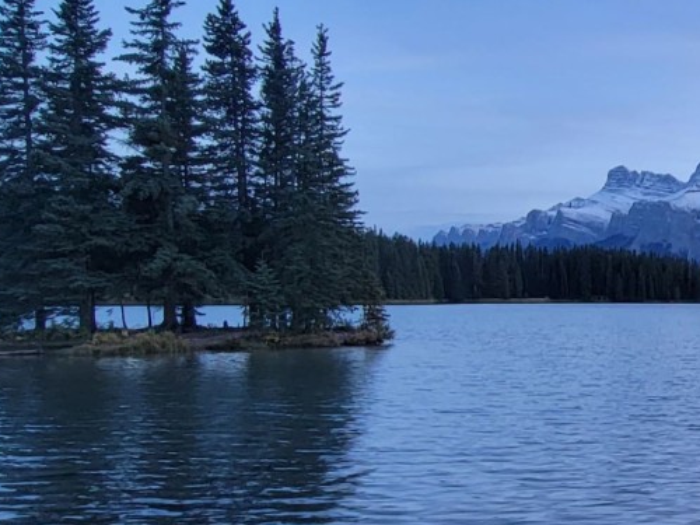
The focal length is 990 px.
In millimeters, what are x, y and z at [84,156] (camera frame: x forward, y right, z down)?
(58970, -14282, -5847)

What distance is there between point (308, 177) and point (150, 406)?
34.2 metres

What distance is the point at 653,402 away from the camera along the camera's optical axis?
3101 centimetres

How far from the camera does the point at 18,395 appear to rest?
3462 cm

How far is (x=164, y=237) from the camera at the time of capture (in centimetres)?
5891

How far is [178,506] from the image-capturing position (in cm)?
1679

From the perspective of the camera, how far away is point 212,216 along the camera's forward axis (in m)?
63.3

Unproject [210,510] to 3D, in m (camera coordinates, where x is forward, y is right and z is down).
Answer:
(16.37, -2.13, 3.93)

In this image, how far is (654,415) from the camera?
27721 mm

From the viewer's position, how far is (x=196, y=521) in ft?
51.1

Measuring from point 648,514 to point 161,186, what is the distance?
47.2m

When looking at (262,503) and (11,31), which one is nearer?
(262,503)

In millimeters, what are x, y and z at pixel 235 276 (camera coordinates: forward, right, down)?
(60972, -6462, 859)

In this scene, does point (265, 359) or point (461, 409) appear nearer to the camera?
point (461, 409)

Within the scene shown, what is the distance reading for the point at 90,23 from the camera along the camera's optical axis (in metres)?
60.4

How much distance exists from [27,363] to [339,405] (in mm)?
23050

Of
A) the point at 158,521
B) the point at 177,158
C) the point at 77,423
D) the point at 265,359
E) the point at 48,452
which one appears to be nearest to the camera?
the point at 158,521

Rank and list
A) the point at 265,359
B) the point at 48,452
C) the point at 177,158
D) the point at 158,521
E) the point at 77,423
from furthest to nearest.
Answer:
the point at 177,158
the point at 265,359
the point at 77,423
the point at 48,452
the point at 158,521

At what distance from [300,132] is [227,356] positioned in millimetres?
17495

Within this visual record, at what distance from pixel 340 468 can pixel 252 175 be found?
155 ft

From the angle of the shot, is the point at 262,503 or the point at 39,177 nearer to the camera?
the point at 262,503

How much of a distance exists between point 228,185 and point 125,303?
32.4ft

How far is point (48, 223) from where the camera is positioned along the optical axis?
58.1 meters
